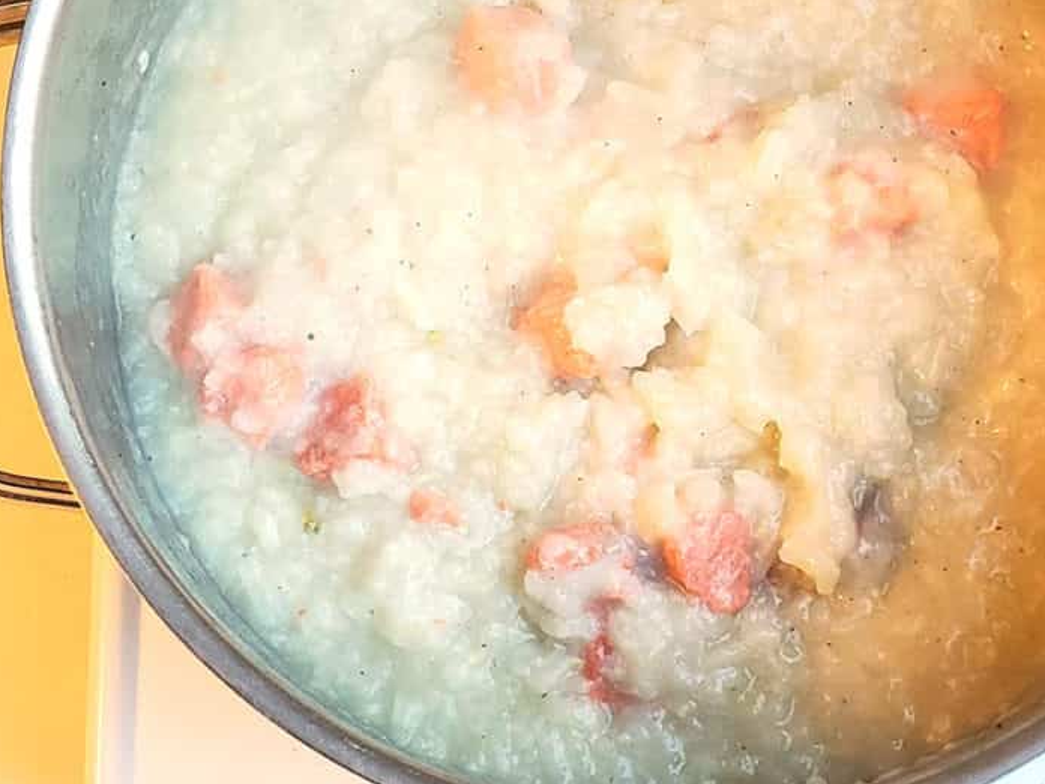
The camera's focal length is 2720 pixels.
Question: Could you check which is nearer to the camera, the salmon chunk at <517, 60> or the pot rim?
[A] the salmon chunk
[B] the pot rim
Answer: B

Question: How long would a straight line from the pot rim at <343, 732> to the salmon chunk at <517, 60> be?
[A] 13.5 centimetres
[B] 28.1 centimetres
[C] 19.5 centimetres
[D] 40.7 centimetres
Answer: A

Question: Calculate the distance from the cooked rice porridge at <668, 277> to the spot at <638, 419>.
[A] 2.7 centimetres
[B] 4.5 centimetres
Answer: A

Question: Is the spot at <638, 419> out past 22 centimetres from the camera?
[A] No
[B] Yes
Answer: B

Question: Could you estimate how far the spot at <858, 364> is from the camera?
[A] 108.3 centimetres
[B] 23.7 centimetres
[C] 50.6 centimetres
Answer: C

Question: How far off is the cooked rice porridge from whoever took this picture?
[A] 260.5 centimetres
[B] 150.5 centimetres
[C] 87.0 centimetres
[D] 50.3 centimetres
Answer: D

